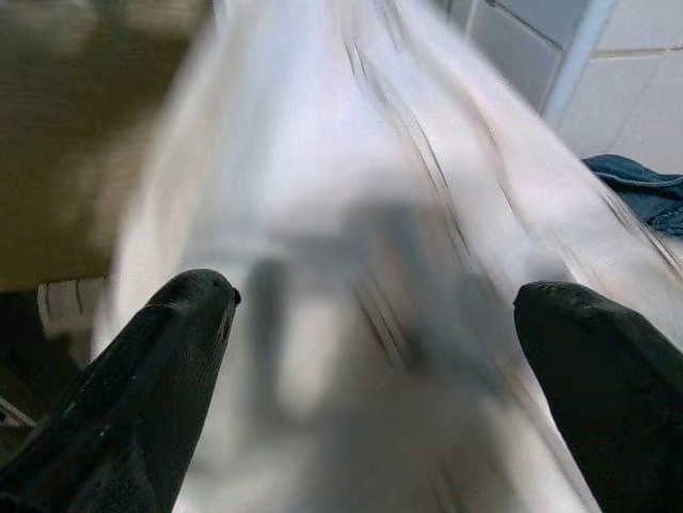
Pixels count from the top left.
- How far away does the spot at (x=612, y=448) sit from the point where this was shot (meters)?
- 0.07 m.
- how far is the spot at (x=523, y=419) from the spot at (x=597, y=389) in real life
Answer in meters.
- I'd say 0.04 m.
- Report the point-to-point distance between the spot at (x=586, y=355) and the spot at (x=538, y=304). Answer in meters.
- I get 0.02 m.
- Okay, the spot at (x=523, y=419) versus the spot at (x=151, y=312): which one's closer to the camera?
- The spot at (x=151, y=312), it seems.
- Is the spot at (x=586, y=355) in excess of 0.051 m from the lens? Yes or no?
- Yes
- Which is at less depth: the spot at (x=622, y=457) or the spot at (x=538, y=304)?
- The spot at (x=622, y=457) is nearer the lens.
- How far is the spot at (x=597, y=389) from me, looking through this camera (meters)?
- About 0.08 m.
